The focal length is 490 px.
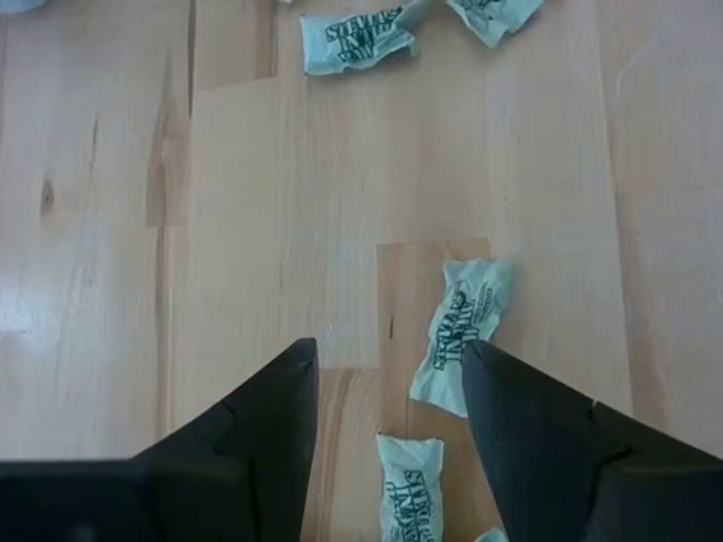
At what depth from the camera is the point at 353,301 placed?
19.3 cm

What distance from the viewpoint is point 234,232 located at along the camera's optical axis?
0.211 metres

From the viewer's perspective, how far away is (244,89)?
219 millimetres

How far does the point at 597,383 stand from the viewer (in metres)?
0.168

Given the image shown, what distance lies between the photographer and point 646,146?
0.174 meters

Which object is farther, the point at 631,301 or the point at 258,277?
the point at 258,277

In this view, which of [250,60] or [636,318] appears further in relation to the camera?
[250,60]

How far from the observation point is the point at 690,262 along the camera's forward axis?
0.166 meters

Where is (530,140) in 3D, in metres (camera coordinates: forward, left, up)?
(0.184, -0.063, 0.049)

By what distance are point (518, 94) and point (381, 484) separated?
0.156 metres

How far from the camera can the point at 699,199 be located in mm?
168

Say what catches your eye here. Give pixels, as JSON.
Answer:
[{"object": "sachet", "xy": [463, 331]}]

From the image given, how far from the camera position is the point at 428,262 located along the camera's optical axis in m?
0.188

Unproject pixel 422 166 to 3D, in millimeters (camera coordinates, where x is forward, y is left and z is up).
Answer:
(194, -24, 41)

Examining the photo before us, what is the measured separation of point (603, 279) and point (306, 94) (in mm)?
140

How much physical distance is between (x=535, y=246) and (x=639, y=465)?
130 millimetres

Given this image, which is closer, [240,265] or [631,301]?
[631,301]

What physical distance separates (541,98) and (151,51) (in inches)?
7.22
